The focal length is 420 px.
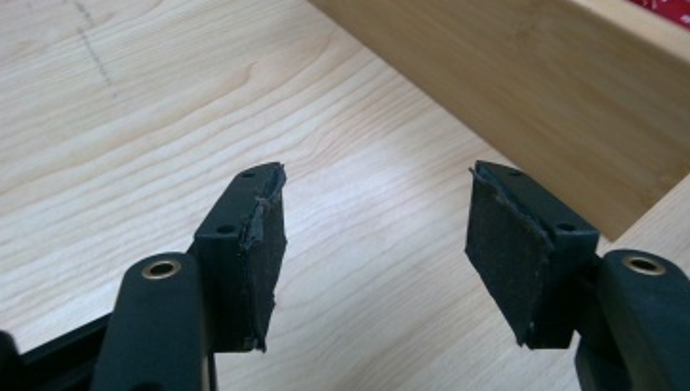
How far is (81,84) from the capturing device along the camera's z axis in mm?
222

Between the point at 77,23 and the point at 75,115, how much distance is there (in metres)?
0.084

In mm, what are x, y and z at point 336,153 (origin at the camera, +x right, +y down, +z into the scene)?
(-4, -19, 191)

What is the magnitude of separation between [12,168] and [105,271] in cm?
7.9

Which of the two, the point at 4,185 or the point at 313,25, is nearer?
the point at 4,185

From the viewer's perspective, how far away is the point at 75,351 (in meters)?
0.061

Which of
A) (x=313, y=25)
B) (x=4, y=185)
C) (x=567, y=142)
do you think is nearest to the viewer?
(x=567, y=142)

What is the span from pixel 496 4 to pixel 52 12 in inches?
10.47

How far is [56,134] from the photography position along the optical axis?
0.201m

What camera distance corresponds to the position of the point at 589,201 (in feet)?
0.516

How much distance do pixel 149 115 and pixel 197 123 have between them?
1.02 inches

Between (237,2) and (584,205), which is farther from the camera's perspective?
(237,2)

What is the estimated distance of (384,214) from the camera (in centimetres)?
17.1

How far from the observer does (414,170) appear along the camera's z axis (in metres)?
0.184

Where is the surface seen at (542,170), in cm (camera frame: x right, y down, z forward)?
(8.2, -1.0, 17.0)

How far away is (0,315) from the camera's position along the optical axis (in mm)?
149

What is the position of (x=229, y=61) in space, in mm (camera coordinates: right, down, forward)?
(-63, -73, 230)

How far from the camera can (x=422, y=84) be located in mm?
210

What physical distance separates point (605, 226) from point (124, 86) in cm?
23.6

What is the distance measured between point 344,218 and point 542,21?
0.330 ft

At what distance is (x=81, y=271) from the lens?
15.9 cm

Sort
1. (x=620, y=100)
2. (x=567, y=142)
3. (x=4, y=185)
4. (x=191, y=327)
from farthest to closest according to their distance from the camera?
(x=4, y=185) > (x=567, y=142) > (x=620, y=100) > (x=191, y=327)

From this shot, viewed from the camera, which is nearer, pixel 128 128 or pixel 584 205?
pixel 584 205
